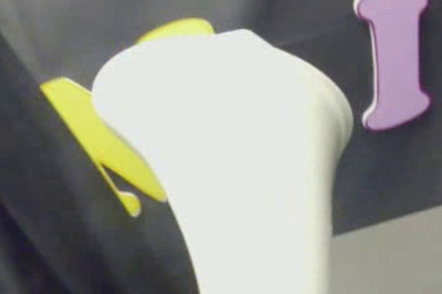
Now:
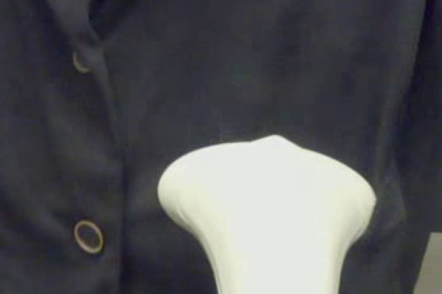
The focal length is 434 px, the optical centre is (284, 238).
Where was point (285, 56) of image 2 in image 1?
out of view
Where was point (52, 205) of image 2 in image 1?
out of view
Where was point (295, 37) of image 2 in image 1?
out of view
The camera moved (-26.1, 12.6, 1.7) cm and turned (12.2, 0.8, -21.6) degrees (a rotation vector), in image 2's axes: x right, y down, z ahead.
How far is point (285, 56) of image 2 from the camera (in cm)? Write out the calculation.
In image 1: out of view, so can't triangulate
Estimated depth ≈ 23.5 cm
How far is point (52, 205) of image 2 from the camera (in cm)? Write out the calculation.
In image 1: out of view, so can't triangulate
Estimated depth ≈ 25.4 cm
